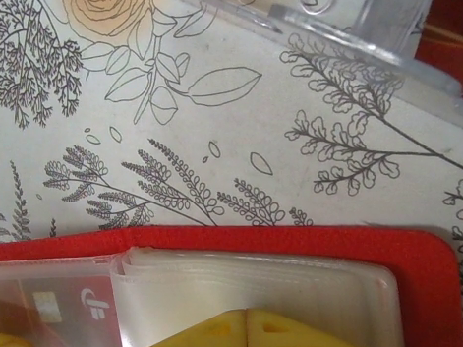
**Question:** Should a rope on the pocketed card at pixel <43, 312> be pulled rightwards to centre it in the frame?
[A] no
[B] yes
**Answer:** [B] yes

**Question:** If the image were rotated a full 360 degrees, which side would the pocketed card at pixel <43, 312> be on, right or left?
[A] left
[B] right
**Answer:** [A] left

